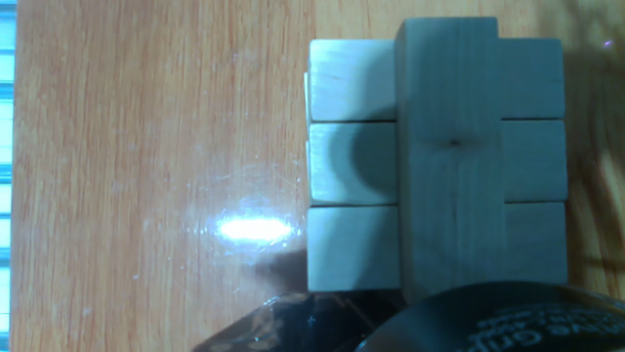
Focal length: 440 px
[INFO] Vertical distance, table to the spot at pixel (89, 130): 0.0 cm
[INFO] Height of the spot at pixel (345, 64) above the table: 11.5 cm
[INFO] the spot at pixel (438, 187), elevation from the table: 12.8 cm
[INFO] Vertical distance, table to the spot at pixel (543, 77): 11.6 cm
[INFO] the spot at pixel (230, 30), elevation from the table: 0.0 cm
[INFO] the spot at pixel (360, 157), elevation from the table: 11.6 cm
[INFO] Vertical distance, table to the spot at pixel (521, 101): 11.7 cm
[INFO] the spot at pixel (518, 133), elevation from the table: 11.7 cm
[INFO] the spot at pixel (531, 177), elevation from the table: 11.7 cm
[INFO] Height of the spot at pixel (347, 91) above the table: 11.5 cm
